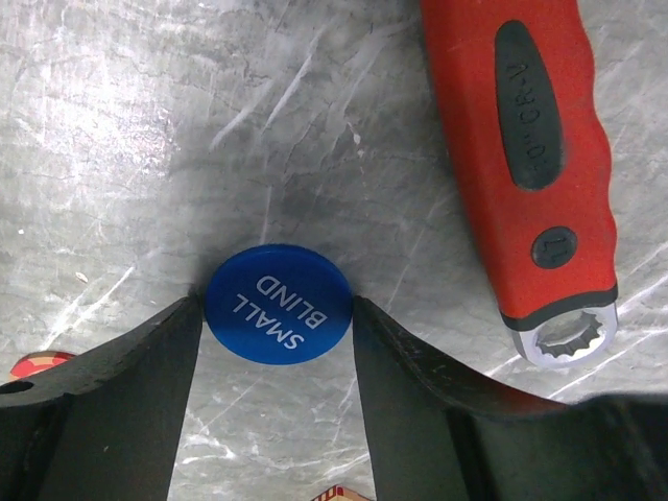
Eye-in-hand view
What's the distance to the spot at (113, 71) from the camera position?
about 107mm
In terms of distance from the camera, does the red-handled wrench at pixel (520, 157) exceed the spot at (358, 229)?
no
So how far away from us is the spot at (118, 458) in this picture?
about 77mm
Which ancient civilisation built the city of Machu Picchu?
Machu Picchu was built by the Inca civilisation.
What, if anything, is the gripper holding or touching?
The gripper's fingers are on either side of a round disc labelled "SMALL BLIND", apparently touching its edges.
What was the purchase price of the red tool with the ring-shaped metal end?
The photo does not show what the tool cost, so its price cannot be determined.
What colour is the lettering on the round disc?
White.
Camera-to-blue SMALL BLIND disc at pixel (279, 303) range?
about 143mm
